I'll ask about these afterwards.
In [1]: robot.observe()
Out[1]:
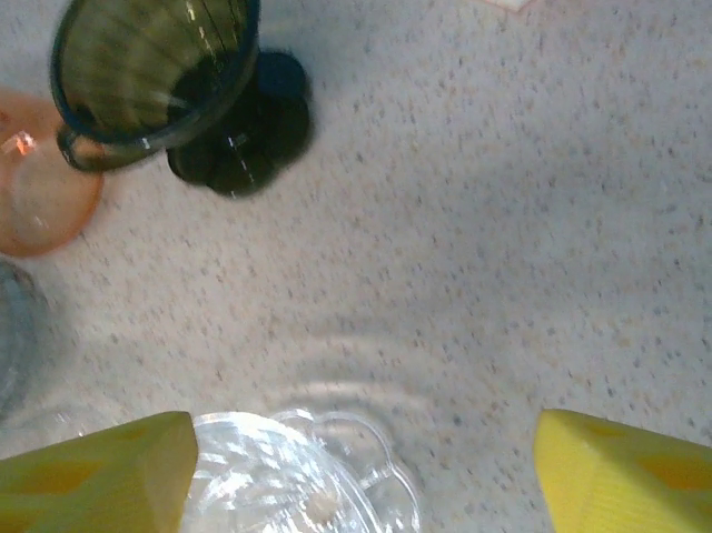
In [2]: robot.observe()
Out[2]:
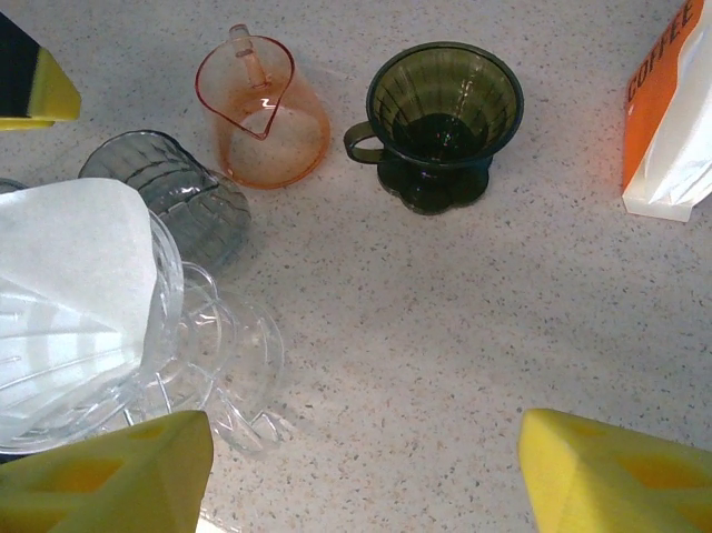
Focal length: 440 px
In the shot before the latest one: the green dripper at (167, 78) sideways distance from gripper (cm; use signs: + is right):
-10.6
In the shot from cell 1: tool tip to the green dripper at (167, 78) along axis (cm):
18.8
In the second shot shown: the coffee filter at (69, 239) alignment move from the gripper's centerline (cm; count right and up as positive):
-12.1, 0.5
